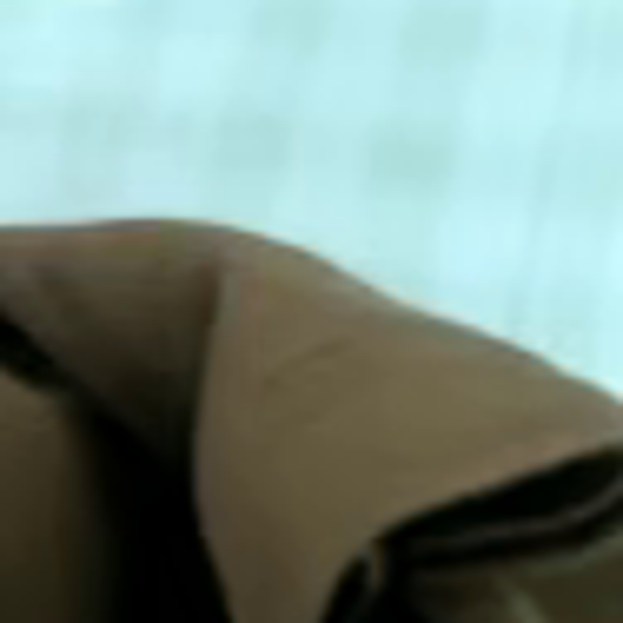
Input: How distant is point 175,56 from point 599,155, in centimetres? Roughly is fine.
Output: I get 21 cm.
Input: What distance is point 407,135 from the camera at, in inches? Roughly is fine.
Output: 28 in or so.
